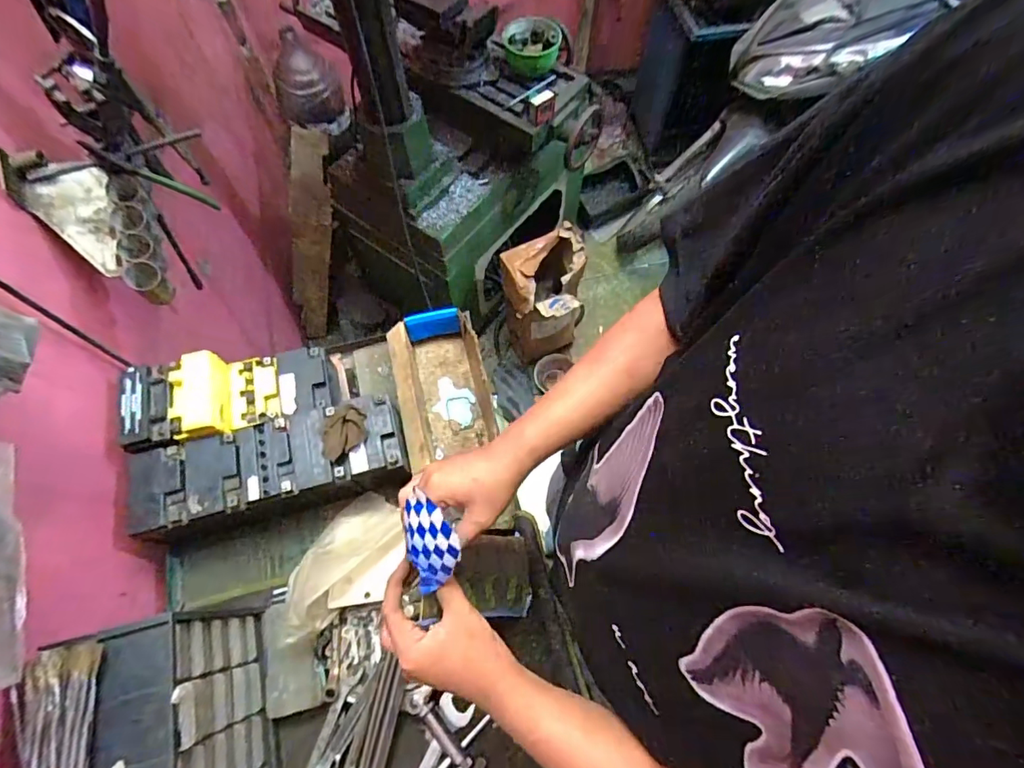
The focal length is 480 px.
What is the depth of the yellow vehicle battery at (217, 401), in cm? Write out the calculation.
Edges: (169, 394), (281, 394)
Actual size ≈ 15.9 cm
Size in pixels = 281 - 169 = 112 px
Depth = focal length · actual size / size in pixels = 480 · 15.9 / 112 = 68.1 cm
